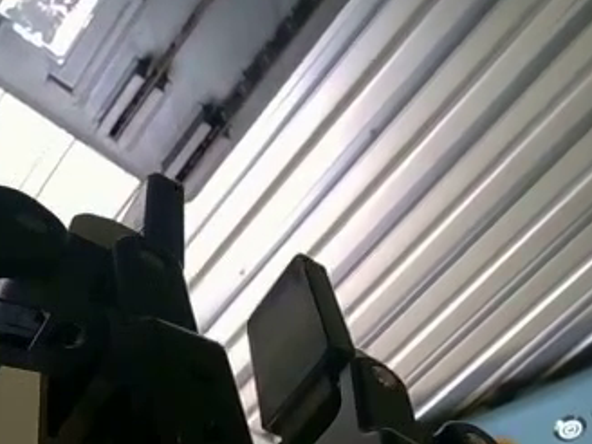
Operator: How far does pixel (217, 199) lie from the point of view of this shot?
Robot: 14.3 inches
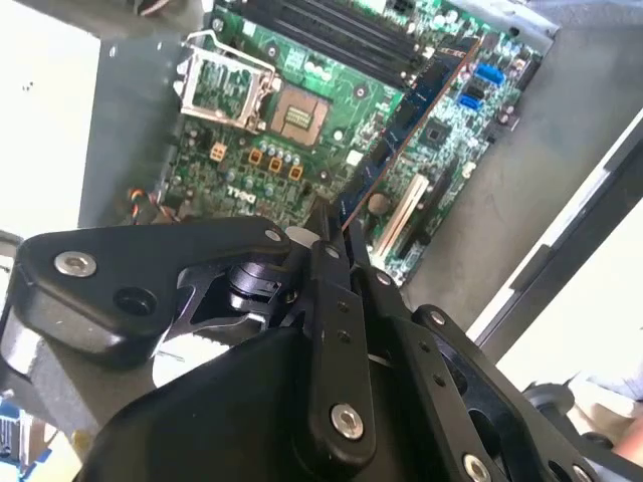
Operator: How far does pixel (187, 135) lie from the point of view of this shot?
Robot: 13.2 inches
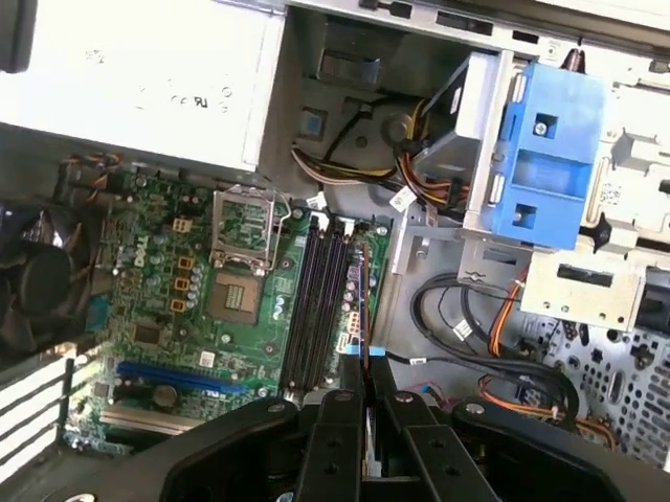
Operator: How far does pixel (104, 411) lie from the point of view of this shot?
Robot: 13.6 inches
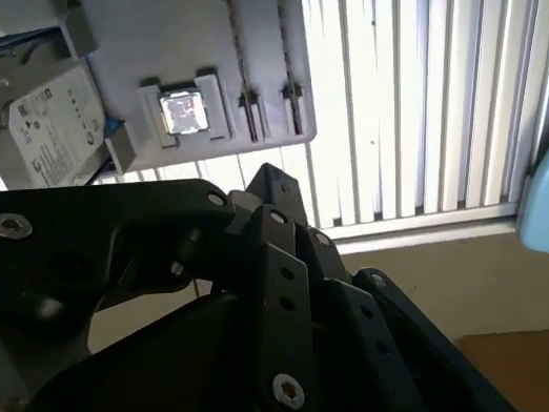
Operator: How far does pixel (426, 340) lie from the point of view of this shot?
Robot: 3.8 inches
